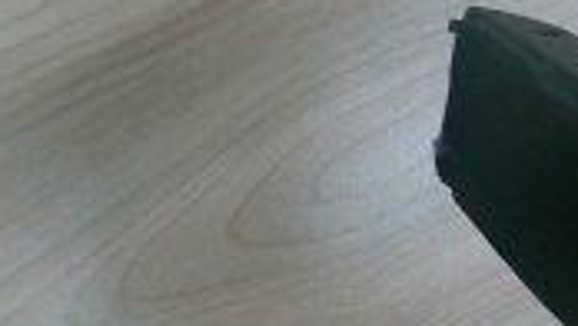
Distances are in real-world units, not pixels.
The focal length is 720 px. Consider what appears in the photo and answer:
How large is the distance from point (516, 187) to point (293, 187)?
3.24 inches

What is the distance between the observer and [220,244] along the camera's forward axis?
0.176m

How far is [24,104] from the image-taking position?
0.165m

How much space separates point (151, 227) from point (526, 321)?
0.090 metres

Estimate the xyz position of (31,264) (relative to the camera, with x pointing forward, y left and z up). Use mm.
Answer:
(172, 63, -25)

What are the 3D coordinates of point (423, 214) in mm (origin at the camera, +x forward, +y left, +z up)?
(181, -30, -11)

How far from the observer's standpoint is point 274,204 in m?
0.176

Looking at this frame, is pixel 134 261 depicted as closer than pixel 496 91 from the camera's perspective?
No

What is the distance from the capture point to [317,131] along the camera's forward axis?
0.573ft

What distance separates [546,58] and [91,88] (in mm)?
106

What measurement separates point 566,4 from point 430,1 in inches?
1.19

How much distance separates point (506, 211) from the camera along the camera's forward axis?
0.101 metres

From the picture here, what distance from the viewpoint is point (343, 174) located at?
177mm

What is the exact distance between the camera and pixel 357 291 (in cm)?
18.2

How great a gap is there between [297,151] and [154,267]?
0.145 ft

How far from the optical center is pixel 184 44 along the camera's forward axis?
16.8 cm

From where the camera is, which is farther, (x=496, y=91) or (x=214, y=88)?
(x=214, y=88)

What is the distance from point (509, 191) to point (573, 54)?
0.061 feet

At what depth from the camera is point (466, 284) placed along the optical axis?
185 millimetres

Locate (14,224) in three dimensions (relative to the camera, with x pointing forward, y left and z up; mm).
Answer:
(170, 67, -16)
